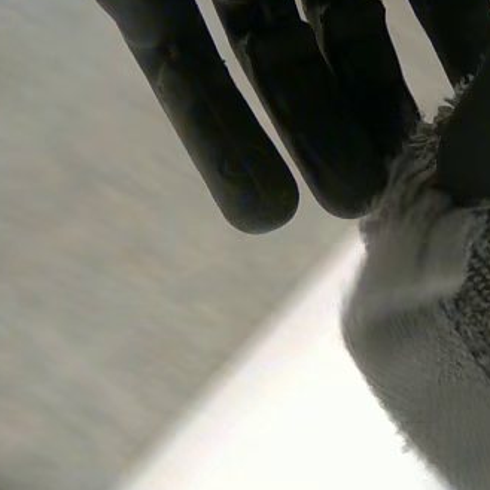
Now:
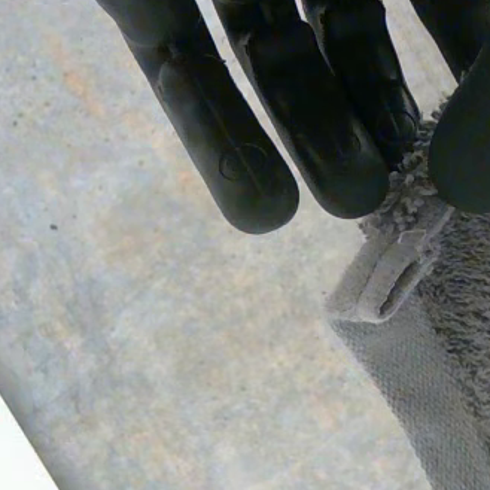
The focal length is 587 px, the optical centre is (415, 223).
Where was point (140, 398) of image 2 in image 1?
out of view
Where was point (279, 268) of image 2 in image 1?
out of view
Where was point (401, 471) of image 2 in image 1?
[194, 288]
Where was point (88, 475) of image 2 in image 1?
out of view
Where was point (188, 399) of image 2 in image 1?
out of view
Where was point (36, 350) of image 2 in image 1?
out of view
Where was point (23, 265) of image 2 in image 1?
out of view
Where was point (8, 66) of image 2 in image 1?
out of view
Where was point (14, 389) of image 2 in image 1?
out of view
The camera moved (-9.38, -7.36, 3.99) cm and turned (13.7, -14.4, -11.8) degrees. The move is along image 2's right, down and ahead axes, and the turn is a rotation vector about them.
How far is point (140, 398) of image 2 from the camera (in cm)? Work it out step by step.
Match in image 1: out of view, so can't triangulate
Depth ≈ 60.8 cm
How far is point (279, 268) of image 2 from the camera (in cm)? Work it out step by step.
Match in image 1: out of view, so can't triangulate
Depth ≈ 64.1 cm
